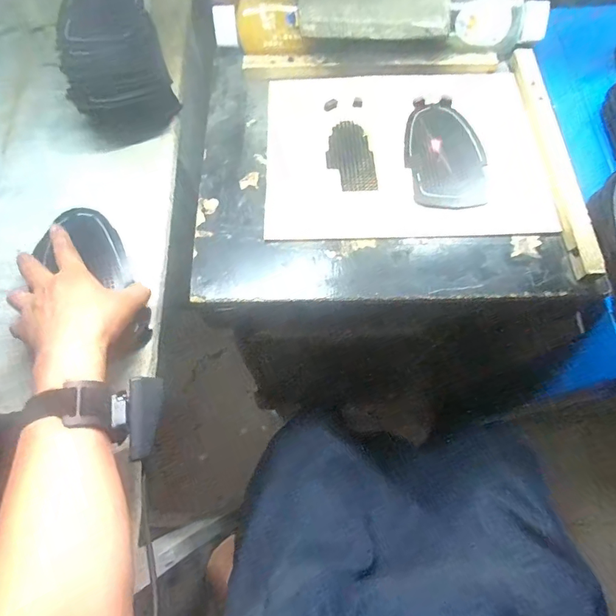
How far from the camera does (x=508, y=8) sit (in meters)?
0.525

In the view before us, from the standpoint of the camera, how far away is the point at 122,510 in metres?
0.306

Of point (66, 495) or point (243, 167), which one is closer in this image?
point (66, 495)

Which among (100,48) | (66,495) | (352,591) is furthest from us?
(100,48)

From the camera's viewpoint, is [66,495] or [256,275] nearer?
[66,495]

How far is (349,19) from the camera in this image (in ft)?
1.749

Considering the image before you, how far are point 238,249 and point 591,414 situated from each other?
1.447 feet

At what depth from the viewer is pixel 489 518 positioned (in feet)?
1.699

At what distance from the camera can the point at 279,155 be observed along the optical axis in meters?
0.512

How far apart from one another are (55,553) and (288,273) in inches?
12.00

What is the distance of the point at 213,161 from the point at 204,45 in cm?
21.4

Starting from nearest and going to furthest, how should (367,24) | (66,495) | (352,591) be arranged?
(66,495), (352,591), (367,24)

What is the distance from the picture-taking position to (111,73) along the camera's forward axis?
49.7cm

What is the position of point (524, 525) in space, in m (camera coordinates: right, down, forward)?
(0.266, 0.267, 0.507)

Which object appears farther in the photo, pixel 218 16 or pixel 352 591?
pixel 218 16

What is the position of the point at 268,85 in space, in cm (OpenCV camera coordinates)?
(-5.3, -30.1, 55.8)

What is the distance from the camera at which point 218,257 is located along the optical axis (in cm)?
45.9

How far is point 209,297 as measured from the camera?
442 mm

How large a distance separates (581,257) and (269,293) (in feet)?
1.091

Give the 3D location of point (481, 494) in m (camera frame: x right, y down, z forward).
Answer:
(0.227, 0.243, 0.538)

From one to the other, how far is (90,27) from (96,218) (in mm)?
231

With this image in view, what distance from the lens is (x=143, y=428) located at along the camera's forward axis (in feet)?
1.142

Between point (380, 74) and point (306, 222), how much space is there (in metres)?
0.256
